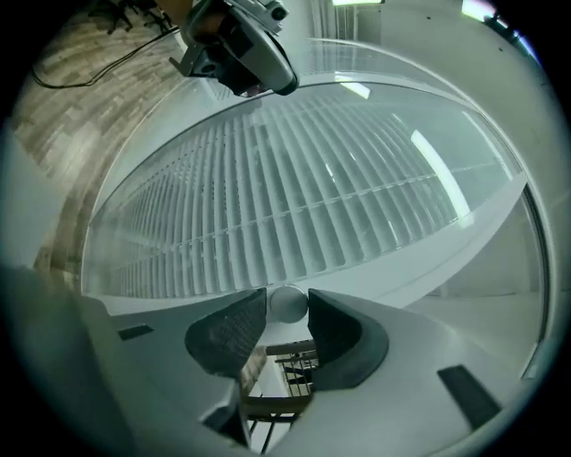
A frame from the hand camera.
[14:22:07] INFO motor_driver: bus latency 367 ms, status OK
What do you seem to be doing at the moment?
I seem to be gripping or reaching for a small round knob-like object, perhaps to open the clear panel it's on.
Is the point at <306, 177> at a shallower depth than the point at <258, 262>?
no
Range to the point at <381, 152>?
6.8 inches
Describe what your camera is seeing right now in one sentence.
A fisheye view shows two dark gripper fingers at a small round greyish object in front of a large ribbed, glass-like panel, with another device at the top and a wood-look floor at the upper left.
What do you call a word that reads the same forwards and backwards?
A palindrome
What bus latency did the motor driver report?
367 ms
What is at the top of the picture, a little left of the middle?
It looks like another gripper or robotic device, in grey and black.
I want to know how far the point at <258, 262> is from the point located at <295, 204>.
3.4 inches
